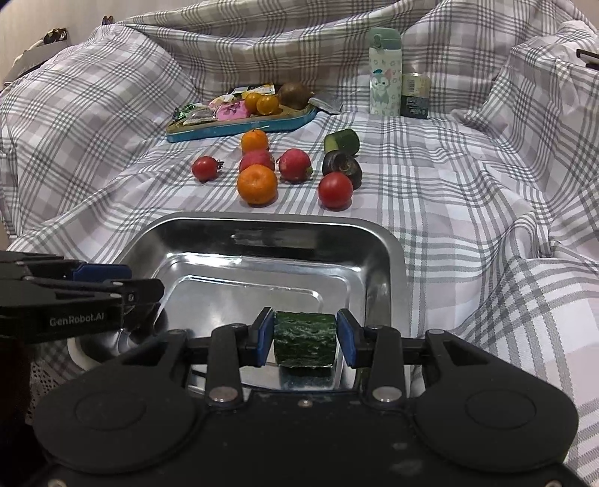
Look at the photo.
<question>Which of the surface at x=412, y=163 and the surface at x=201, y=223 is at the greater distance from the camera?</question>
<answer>The surface at x=412, y=163 is further away.</answer>
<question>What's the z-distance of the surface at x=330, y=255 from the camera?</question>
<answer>It's 23.7 centimeters away.</answer>
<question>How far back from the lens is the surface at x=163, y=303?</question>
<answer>It's roughly 22.5 centimeters from the lens.</answer>
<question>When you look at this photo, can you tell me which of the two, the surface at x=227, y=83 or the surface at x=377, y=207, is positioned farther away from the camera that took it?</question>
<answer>It would be the surface at x=227, y=83.</answer>
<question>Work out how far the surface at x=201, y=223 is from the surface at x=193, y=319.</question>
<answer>Somewhere around 9.4 centimeters.</answer>
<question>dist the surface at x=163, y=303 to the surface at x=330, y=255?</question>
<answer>Best guess: 15.6 centimeters.</answer>
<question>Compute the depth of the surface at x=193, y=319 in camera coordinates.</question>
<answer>About 21.2 centimeters from the camera.</answer>
